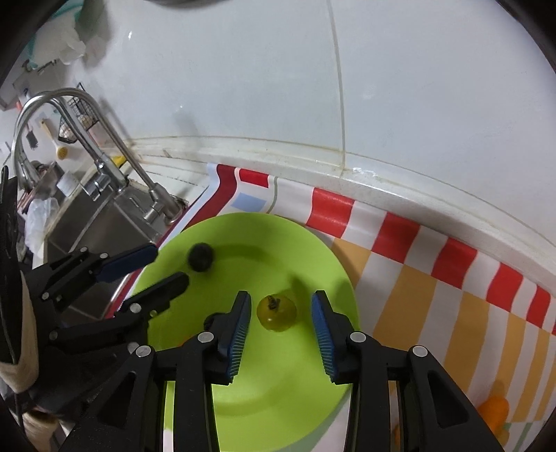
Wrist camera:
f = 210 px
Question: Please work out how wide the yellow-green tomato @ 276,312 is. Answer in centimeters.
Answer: Close to 3.0 centimeters.

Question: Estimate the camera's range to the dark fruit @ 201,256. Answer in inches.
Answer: It's roughly 7.1 inches from the lens.

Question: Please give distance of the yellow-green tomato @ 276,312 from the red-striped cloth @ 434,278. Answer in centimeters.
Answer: Estimated: 14.2 centimeters.

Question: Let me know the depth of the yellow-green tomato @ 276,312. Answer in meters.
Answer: 0.147 meters, roughly.

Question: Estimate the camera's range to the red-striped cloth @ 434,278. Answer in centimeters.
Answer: It's roughly 15.4 centimeters from the lens.

